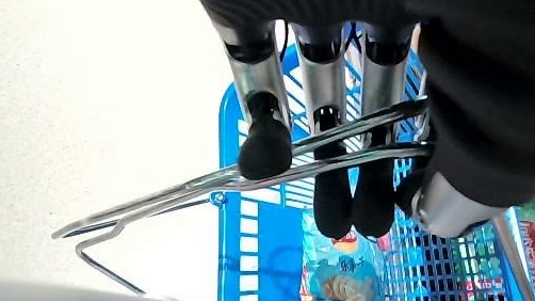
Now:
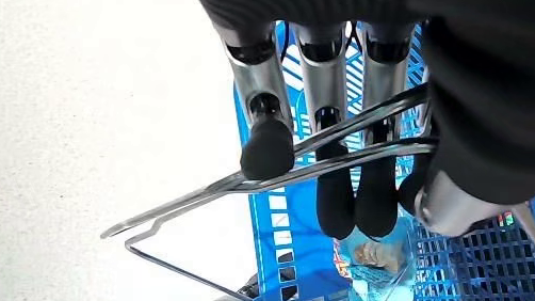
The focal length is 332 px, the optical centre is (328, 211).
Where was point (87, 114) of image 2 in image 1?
[97, 141]
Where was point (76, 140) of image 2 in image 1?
[79, 162]
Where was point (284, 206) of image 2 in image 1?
[254, 252]
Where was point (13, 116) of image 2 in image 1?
[27, 131]
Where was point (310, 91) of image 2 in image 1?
on the gripper
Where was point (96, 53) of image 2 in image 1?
[120, 91]
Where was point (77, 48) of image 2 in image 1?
[104, 83]
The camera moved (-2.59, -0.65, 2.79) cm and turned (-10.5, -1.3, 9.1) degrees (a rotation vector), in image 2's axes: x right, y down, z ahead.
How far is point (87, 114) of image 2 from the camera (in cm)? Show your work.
Same point in image 1: (97, 141)
Lens distortion: small
With the camera's turn undone = (97, 141) rotated by (10.5, 1.3, -9.1) degrees = (84, 115)
Disparity in x = 84 - 87 = -3 px, too small to triangulate
Depth ≈ 63.1 cm
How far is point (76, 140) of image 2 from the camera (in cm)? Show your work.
Same point in image 1: (79, 162)
Lens distortion: small
With the camera's turn undone = (79, 162) rotated by (10.5, 1.3, -9.1) degrees = (73, 140)
Disparity in x = 73 - 76 = -3 px, too small to triangulate
Depth ≈ 61.4 cm
